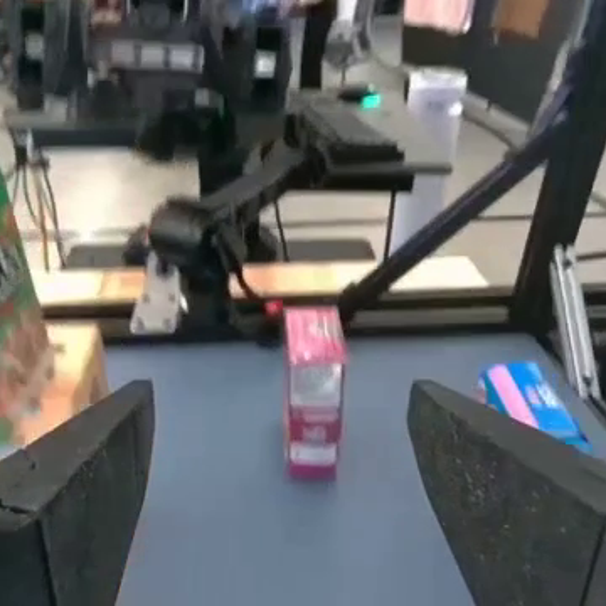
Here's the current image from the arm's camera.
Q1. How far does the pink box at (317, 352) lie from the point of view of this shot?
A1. 38.6 centimeters

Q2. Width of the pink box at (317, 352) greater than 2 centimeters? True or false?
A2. True

